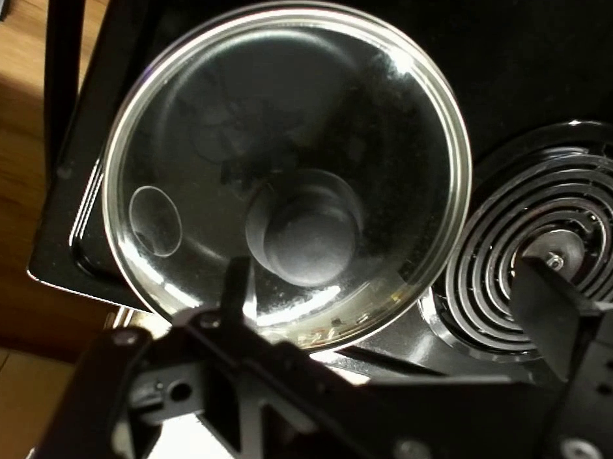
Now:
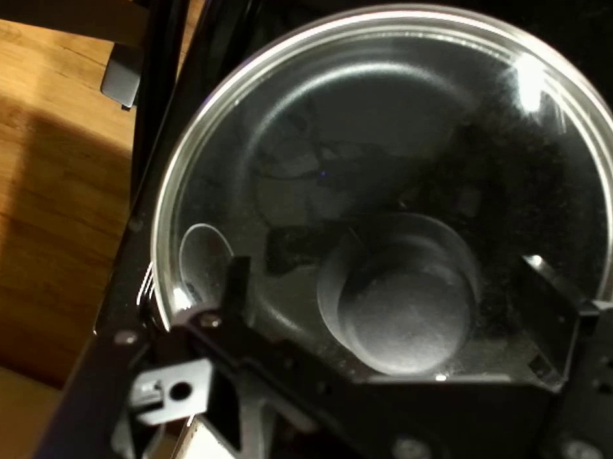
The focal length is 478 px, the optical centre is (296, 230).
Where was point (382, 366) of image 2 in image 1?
[298, 281]
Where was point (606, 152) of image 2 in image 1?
[450, 122]
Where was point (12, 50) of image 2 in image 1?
out of view
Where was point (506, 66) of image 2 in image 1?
[385, 56]
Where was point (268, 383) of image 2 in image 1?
on the gripper
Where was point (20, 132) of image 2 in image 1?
out of view
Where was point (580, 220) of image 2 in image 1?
[433, 169]
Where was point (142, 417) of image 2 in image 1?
on the gripper
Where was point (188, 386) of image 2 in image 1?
moved
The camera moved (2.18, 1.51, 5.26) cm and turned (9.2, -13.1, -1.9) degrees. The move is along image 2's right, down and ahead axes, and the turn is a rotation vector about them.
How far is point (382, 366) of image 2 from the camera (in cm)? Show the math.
In image 1: (298, 281)
Lens distortion: small
Without the rotation = (298, 281) rotated by (-9.2, 13.1, 1.9) degrees = (408, 366)
Disparity in x = 408 − 382 = 26 px
Pixels from centre = 408 − 296 = 112 px
Depth = (focal length × move right − pixels from centre × move ahead) ÷ disparity = (478 × 2.18 − 112 × 5.26) ÷ 26 = (1042.04 − 589.12) ÷ 26 = 452.92 ÷ 26 = 17.4 cm
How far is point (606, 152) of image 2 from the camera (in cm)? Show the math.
In image 1: (450, 122)
Lens distortion: small
Without the rotation = (450, 122) rotated by (-9.2, 13.1, 1.9) degrees = (580, 201)
Disparity in y = 201 − 152 = 49 px
Pixels from centre = 201 − 230 = -29 px
Depth = (focal length × move down − pixels from centre × move ahead) ÷ disparity = (478 × 1.51 − (-29) × 5.26) ÷ 49 = (721.78 − (-152.54)) ÷ 49 = 874.32 ÷ 49 = 17.8 cm
